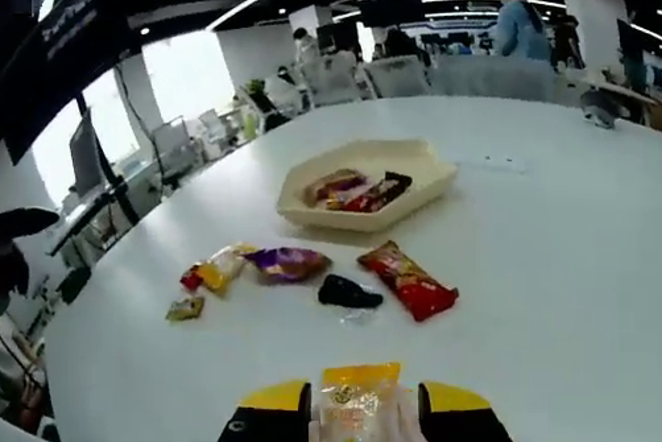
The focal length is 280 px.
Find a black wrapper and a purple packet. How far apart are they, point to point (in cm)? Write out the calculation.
Black wrapper: pixel (348, 292), depth ≈ 20.7 cm
Purple packet: pixel (289, 261), depth ≈ 22.7 cm
Gap in the image plane ≈ 5.5 cm
Depth gap = 22.7 - 20.7 = 2.0 cm
Total distance = sqrt(gap in the image plane^2 + depth gap^2) = sqrt(5.5^2 + 2.0^2) = 5.9 cm
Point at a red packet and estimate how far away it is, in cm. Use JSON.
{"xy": [408, 280], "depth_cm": 19.7}
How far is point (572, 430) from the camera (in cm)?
9.8
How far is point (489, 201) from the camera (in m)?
0.279
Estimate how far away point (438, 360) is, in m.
0.157
